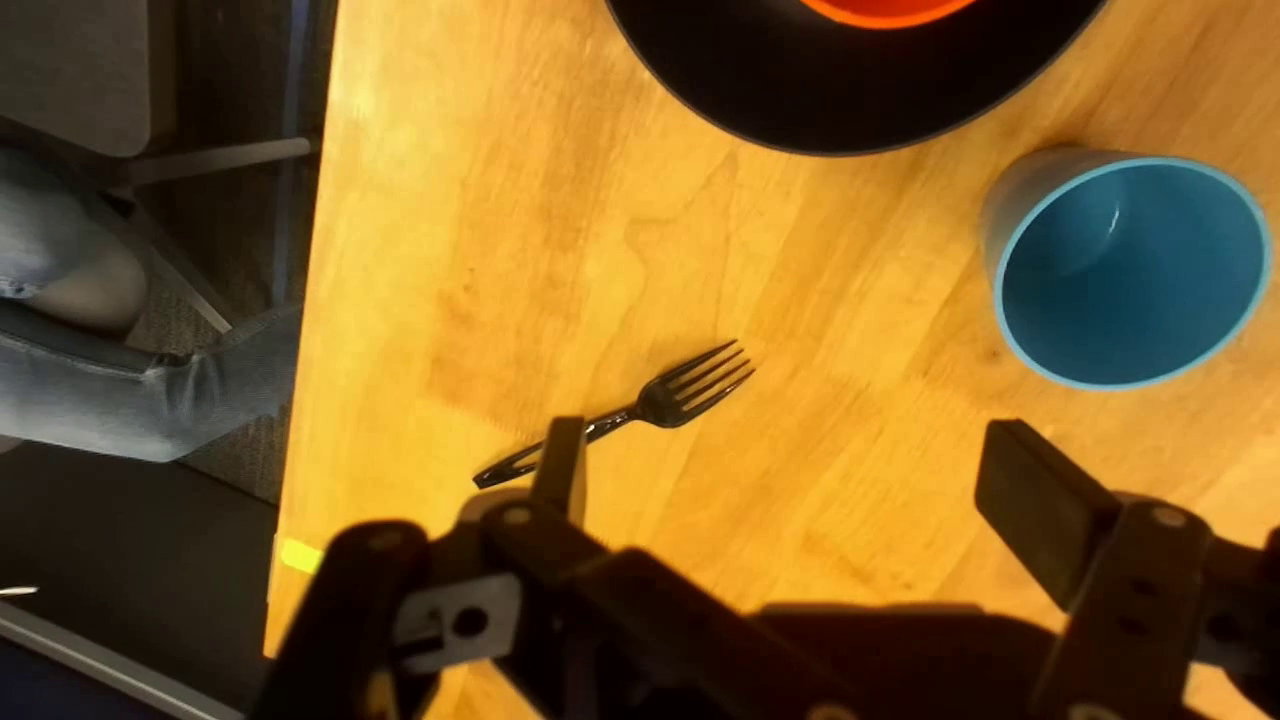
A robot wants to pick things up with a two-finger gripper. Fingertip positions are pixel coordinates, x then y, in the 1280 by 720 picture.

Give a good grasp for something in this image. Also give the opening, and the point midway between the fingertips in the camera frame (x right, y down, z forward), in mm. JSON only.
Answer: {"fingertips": [[637, 358], [684, 434]], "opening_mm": 49, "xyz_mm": [9, 17, 378]}

